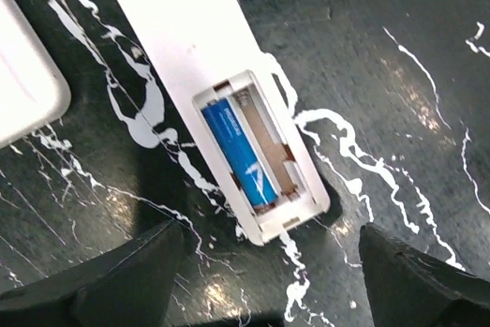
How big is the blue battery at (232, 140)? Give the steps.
Actual size ≈ 4.3 cm
Endpoints: (213, 104), (266, 204)
Apparent size = √((266 − 213)² + (204 − 104)²) = 113 px
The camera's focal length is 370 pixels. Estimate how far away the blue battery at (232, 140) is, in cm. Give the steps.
Depth = focal length × actual size / apparent size = 370 × 4.3 / 113 = 14.1 cm
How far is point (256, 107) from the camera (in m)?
0.133
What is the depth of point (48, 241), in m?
0.149
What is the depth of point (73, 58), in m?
0.136
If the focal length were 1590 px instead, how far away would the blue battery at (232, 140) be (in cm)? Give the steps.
Depth = focal length × actual size / apparent size = 1590 × 4.3 / 113 = 60.5 cm
